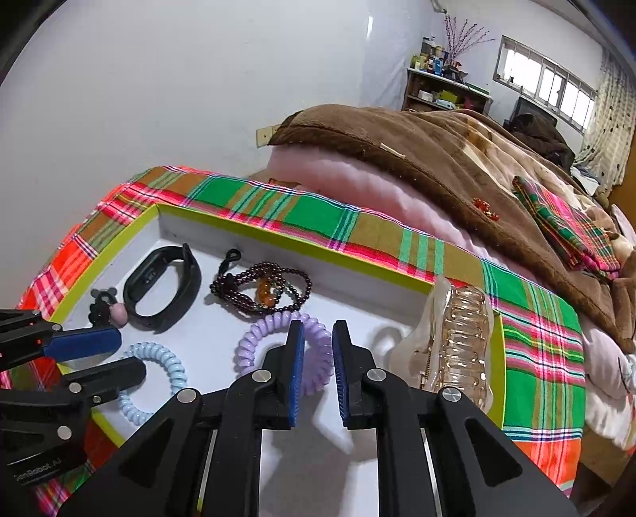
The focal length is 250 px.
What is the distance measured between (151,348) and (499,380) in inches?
8.12

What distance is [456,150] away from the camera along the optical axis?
0.392 metres

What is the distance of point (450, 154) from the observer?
37.7cm

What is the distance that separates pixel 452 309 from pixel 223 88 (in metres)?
1.011

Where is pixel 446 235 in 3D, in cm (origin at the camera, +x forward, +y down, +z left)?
(28.4, -4.1, -16.9)

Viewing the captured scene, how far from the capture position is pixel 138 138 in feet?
1.884

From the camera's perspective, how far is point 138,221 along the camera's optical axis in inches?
6.43

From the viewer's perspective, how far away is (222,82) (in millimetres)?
678

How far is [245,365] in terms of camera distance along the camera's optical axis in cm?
11.9

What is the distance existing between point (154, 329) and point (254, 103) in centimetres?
103.6

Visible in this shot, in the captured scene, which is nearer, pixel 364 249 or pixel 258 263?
pixel 258 263

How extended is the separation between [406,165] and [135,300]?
13.31 inches

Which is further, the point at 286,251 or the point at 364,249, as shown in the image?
the point at 364,249

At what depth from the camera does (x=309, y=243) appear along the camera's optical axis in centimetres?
15.0

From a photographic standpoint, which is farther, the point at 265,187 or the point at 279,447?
the point at 265,187

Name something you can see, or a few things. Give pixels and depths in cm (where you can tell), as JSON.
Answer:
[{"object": "lilac coil hair tie", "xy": [248, 348]}, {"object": "dark beaded bracelet", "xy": [262, 288]}, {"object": "brown blanket", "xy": [437, 159], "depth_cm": 33.9}]

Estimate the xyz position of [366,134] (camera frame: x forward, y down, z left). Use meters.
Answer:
(0.328, -0.201, -0.076)

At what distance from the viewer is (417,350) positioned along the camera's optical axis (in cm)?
12.2
